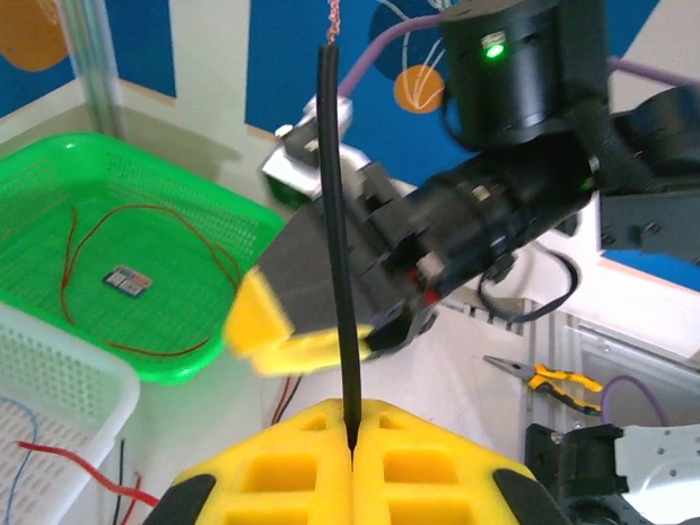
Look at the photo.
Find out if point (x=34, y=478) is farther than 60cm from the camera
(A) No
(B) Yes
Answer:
A
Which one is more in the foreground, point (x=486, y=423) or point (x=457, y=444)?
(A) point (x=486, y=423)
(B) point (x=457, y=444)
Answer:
B
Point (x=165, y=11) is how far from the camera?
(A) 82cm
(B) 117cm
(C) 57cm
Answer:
C
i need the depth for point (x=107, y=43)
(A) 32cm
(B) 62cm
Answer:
B
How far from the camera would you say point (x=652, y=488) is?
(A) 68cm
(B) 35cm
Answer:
B
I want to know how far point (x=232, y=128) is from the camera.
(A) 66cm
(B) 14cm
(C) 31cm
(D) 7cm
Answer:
A
